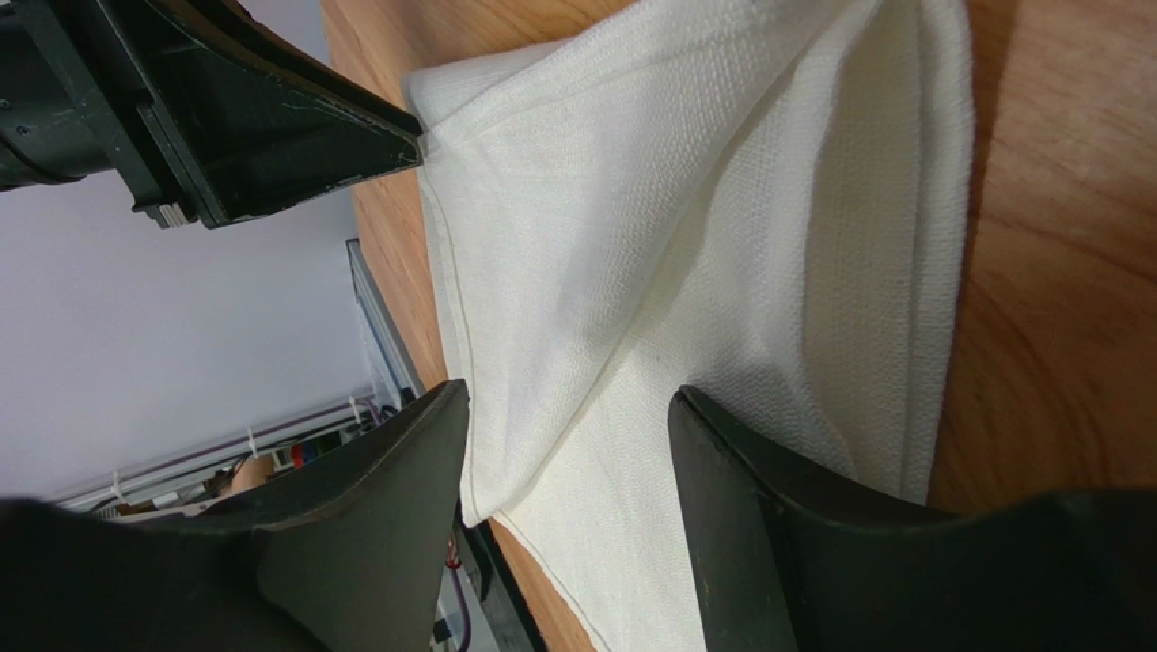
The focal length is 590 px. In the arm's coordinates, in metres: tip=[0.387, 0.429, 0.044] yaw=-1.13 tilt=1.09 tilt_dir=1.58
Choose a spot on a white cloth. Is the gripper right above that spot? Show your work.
White cloth: pixel (693, 175)
Going straight down, the gripper lands at: (654, 362)
Error right in the image ≈ 0.016 m
Error up in the image ≈ 0.055 m
Image right, in the arm's axes = (cos(yaw), sin(yaw)) = (cos(-1.13), sin(-1.13)) = (0.427, -0.904)
Image up, in the arm's axes = (-sin(yaw), cos(yaw)) = (0.904, 0.427)
Move = error right * image right + error up * image up = 0.016 * (0.427, -0.904) + 0.055 * (0.904, 0.427) = (0.057, 0.009) m
Target = tip + move = (0.387, 0.429) + (0.057, 0.009) = (0.444, 0.438) m
Distance to move = sqrt(0.057^2 + 0.009^2) = 0.058 m
Lined up (within 0.02 m)? 0.058 >= 0.02, so no
